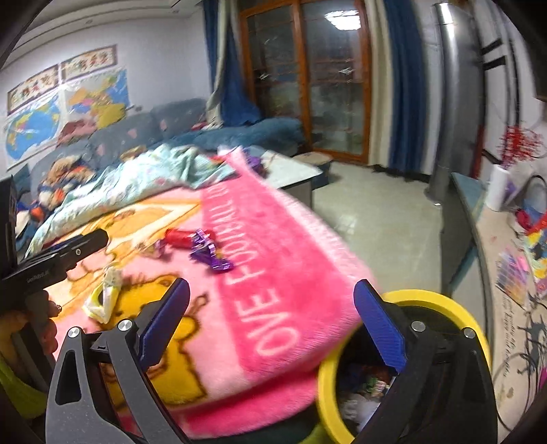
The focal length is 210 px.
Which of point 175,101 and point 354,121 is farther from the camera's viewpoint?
point 175,101

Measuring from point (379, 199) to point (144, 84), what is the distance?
10.903 ft

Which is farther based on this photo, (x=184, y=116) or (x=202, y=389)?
(x=184, y=116)

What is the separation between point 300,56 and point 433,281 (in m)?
2.525

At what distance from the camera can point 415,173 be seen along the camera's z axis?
67.74 inches

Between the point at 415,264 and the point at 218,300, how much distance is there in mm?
1107

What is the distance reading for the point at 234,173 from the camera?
1.906 ft

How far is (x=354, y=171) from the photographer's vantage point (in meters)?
2.002

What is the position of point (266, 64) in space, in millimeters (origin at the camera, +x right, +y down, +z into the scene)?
(-74, -2115, 2170)

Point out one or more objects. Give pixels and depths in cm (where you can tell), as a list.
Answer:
- purple wrapper (210,254): 28.9 cm
- red wrapper (178,237): 32.9 cm
- yellow wrapper (103,301): 21.5 cm
- cluttered low cabinet (513,260)
- tall silver column (451,102)
- yellow-rimmed bin (441,301): 23.8 cm

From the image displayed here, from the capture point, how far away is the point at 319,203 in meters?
1.534

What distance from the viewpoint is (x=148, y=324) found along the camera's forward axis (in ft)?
0.224

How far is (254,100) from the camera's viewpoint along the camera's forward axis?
2.508 meters

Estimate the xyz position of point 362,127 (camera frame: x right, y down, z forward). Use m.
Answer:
(1.023, -1.093, 2.016)

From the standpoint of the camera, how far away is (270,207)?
0.426m

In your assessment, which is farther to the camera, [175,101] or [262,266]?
[175,101]

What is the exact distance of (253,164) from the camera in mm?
848

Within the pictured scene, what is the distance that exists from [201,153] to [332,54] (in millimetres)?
2217
